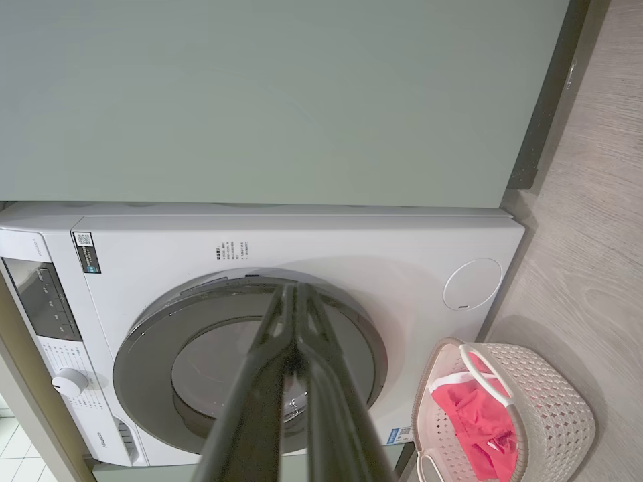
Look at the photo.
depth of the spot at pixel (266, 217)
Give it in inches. 19.5
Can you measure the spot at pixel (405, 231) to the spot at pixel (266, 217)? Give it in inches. 8.7
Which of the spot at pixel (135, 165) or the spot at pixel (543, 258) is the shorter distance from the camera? spot at pixel (135, 165)
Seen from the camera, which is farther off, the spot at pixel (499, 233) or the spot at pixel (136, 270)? spot at pixel (499, 233)
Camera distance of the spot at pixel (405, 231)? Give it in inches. 21.2
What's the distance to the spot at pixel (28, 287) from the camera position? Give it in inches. 18.3
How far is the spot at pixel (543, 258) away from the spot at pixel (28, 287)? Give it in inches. 33.6
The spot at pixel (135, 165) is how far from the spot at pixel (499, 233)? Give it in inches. 22.7
